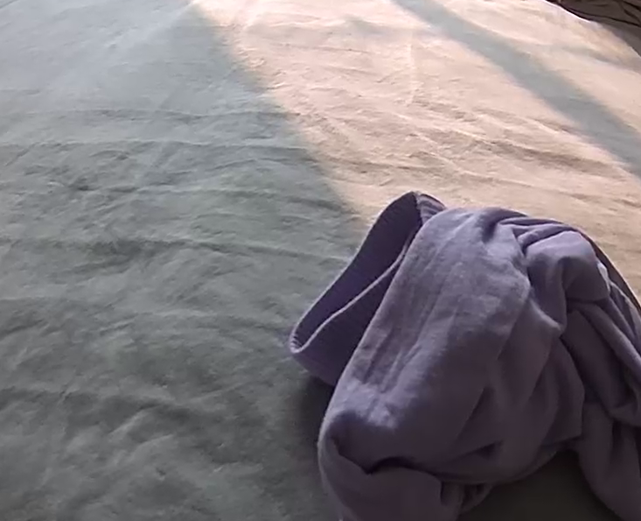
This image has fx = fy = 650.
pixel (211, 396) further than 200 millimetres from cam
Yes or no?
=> Yes
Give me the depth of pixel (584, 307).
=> Estimated at 26.2 centimetres.
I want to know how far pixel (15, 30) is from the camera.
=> Roughly 71.1 centimetres from the viewpoint.
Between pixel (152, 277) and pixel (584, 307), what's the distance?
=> Around 21.6 centimetres.
